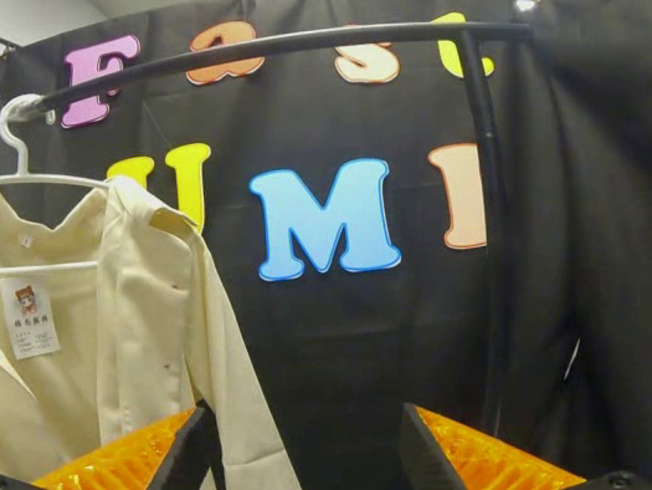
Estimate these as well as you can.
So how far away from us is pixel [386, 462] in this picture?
Approximately 943 mm.
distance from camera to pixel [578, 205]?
Approximately 878 mm.
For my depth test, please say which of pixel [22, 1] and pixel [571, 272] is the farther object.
Pixel [22, 1].
